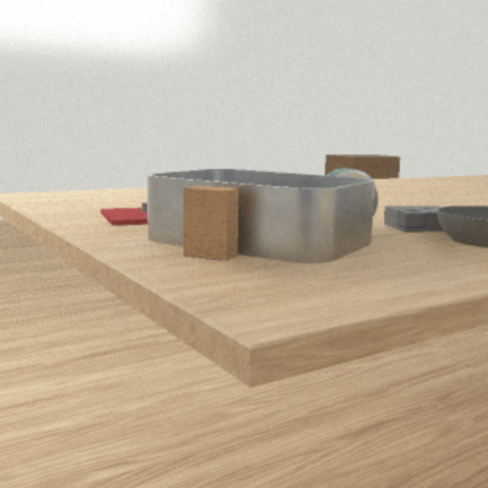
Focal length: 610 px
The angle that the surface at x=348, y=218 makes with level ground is 90°.
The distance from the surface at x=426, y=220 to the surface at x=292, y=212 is 11.3 inches.
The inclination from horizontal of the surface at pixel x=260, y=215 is 90°.
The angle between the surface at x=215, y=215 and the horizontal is 90°.
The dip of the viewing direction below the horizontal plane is 11°.
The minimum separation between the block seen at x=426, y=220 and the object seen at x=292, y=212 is 3.5 inches.
